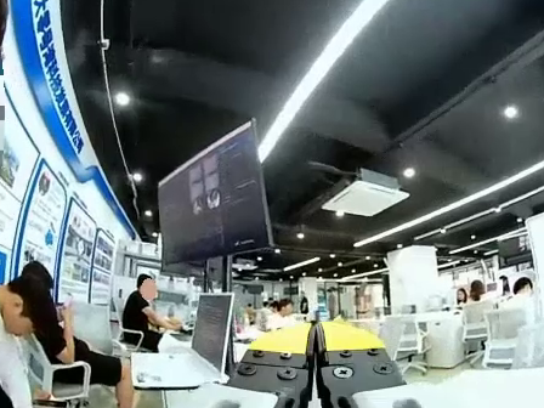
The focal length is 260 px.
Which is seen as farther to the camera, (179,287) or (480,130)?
(179,287)

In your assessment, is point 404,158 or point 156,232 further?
point 156,232

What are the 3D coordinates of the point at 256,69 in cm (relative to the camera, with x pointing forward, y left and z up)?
(218.5, 18.4, 126.1)

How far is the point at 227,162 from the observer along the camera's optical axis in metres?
0.746

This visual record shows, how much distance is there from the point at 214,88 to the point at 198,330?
224.8 cm

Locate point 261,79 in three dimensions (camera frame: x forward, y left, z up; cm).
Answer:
(225.9, 13.5, 119.1)

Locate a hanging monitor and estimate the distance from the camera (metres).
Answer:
(215, 196), 0.773 metres

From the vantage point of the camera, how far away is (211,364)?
624mm

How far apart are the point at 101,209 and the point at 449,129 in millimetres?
4667

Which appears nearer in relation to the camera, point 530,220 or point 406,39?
point 530,220

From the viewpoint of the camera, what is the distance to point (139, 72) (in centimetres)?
208.5

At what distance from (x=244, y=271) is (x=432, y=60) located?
14.621 feet

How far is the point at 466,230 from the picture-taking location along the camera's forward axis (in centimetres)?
448.9

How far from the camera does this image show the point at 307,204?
168.50 inches

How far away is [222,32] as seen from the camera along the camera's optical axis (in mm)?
1825

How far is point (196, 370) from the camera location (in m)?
0.599

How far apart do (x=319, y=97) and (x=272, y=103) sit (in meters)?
0.490

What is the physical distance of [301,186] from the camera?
387.8 centimetres
